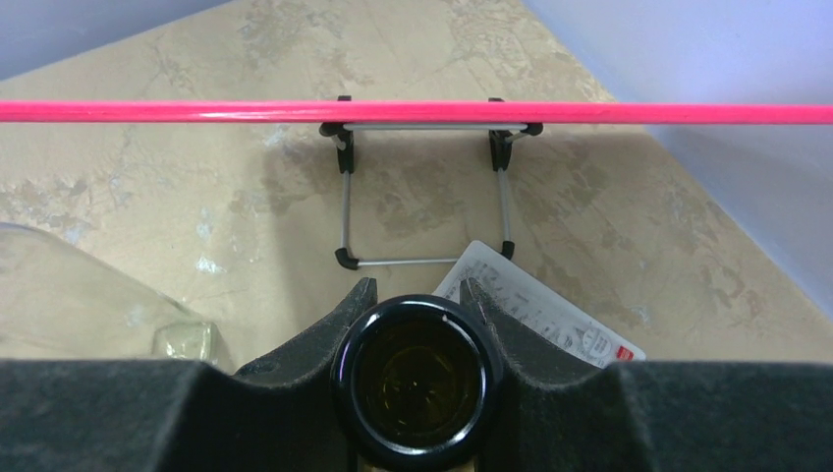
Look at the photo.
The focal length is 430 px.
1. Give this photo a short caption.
Gripper holding a round object near a pink bar
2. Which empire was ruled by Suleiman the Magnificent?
Suleiman the Magnificent ruled the Ottoman Empire.
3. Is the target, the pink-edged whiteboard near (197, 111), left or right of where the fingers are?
left
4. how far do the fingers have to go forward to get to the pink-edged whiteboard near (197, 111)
approx. 29 millimetres
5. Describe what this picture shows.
A dark gripper holds a round, black-rimmed object over a beige mottled surface, with a bright pink bar in front of a black and metal frame, a clear glass or plastic container on the left, and a flat white item with a red mark on the right.
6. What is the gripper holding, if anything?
A round object with a dark, shiny rim
